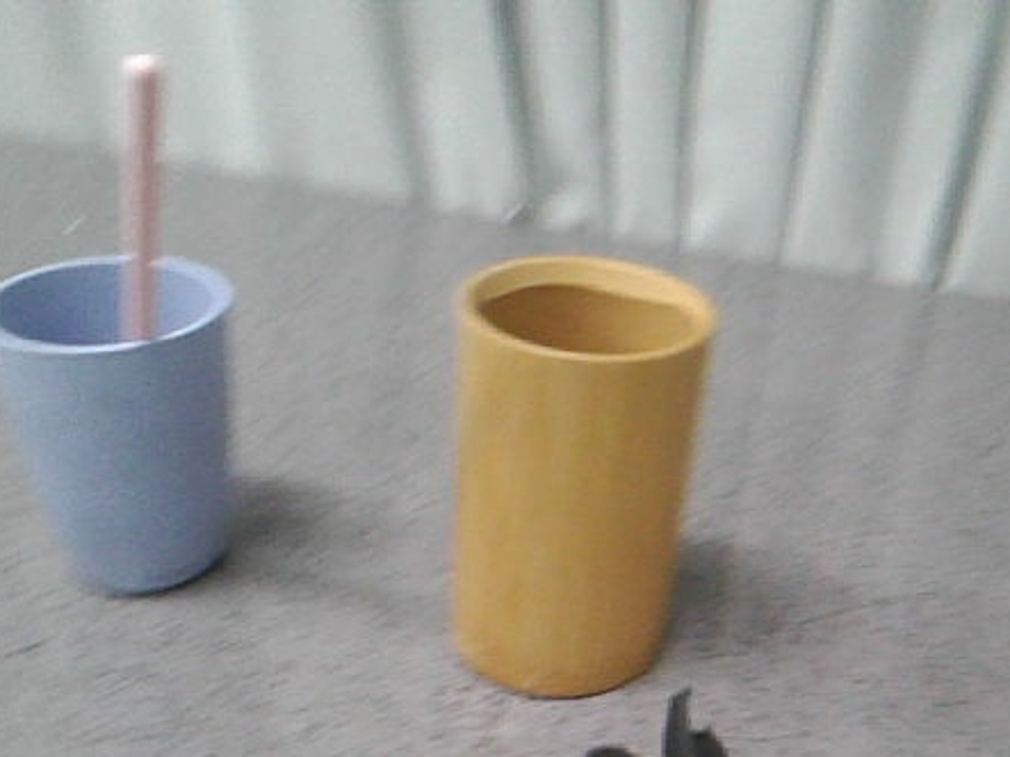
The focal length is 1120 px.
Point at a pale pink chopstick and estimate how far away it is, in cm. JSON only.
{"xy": [137, 69], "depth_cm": 27.7}
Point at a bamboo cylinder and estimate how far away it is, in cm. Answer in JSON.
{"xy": [580, 568], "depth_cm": 36.1}
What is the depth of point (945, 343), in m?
0.678
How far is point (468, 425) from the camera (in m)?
0.353
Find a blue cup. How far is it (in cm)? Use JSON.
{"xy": [119, 420], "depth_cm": 37.0}
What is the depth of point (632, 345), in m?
0.392
